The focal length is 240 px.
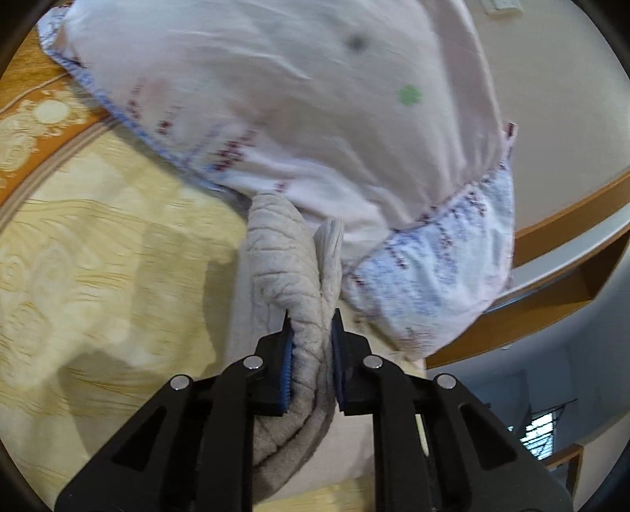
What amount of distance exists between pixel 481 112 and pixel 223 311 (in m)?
0.33

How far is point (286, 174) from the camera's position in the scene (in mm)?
207

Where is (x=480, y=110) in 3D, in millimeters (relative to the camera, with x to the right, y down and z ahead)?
(181, -160, 180)

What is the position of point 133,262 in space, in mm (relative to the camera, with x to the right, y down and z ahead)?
(-127, 4, 136)

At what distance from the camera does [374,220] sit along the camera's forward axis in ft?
0.92

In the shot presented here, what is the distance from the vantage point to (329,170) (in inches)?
8.60

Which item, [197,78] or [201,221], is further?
[201,221]

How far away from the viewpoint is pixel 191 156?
17.7 cm

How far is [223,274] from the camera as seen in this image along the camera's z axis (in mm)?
200

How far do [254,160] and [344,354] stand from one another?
168 mm

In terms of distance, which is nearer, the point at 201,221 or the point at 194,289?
the point at 194,289

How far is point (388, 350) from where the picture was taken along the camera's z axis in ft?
1.48

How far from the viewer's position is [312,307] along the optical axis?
0.350ft

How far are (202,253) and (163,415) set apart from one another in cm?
15.7

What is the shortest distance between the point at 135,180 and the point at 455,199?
1.276 feet

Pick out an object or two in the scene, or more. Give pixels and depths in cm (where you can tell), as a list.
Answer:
- wooden headboard (570, 220)
- vest (287, 259): 11.6 cm

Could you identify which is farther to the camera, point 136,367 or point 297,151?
point 297,151

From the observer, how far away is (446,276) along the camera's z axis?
1.162ft
